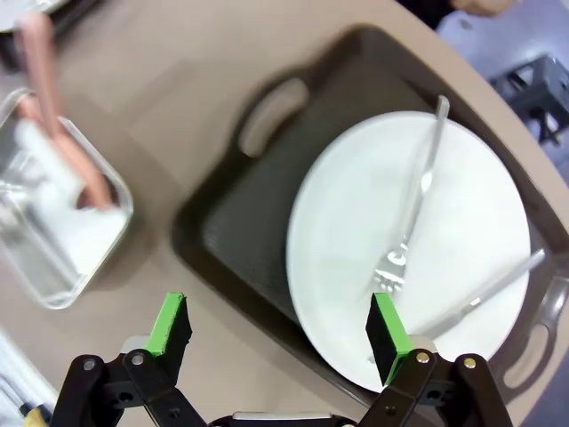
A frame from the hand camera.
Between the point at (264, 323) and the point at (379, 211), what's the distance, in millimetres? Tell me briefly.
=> 141 millimeters
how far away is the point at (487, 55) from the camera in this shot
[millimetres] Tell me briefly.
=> Estimated at 1346 millimeters.
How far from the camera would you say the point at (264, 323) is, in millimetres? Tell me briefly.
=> Close to 272 millimeters.
